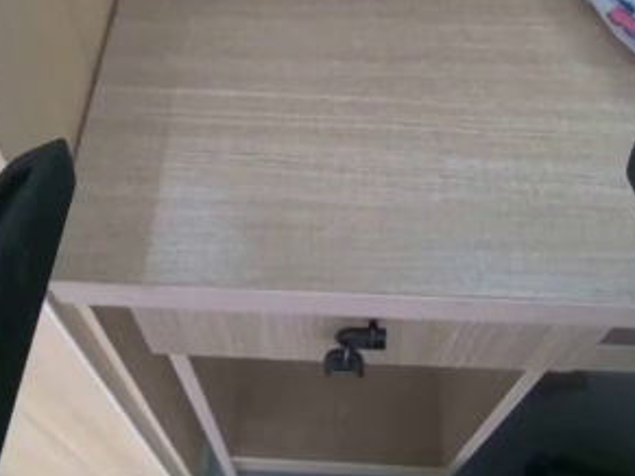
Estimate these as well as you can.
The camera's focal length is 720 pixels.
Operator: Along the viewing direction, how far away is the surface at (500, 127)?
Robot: ~41.1 cm
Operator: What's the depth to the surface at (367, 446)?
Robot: ~89.0 cm
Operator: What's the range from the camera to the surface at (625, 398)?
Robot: ~104.4 cm
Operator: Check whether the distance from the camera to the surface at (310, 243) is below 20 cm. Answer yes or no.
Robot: no
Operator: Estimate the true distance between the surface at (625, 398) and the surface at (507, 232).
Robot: ~78.0 cm
